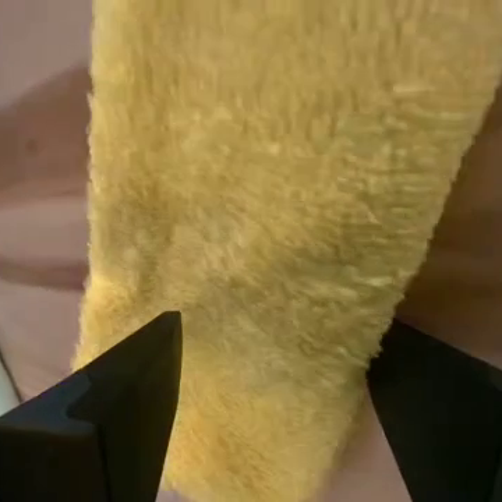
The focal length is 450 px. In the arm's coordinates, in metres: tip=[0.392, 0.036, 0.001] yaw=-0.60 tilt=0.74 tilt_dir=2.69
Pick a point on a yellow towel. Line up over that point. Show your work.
Yellow towel: pixel (289, 110)
Spot straight below the gripper: (278, 330)
Error right in the picture ≈ -0.002 m
Error up in the picture ≈ 0.051 m
Picture right, in the arm's axes = (cos(yaw), sin(yaw)) = (cos(-0.60), sin(-0.60)) = (0.825, -0.565)
Picture up, in the arm's axes = (-sin(yaw), cos(yaw)) = (0.565, 0.825)
Move = error right × picture right + error up × picture up = -0.002 × (0.825, -0.565) + 0.051 × (0.565, 0.825) = (0.027, 0.043) m
Target = tip + move = (0.392, 0.036) + (0.027, 0.043) = (0.419, 0.079) m
Length of the move = √(0.027² + 0.043²) = 0.051 m
Lined up to begin with (within 0.02 m)? 0.051 ≥ 0.02, so no
